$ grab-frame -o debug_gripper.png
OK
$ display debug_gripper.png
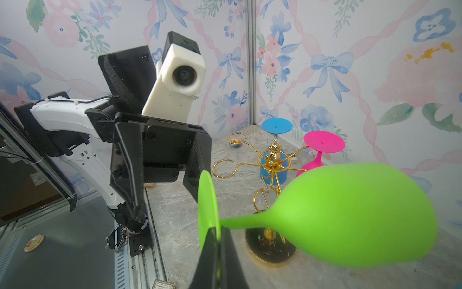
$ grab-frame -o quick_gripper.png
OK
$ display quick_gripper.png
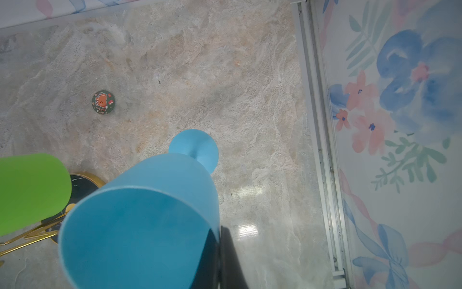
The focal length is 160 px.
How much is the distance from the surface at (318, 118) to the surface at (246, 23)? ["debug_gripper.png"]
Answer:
They're about 54.4 cm apart.
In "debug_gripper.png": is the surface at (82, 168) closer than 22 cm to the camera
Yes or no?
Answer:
no
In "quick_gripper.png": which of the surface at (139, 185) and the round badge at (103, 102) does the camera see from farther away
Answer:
the round badge at (103, 102)
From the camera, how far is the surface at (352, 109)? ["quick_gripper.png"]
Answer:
Maybe 32.5 cm.
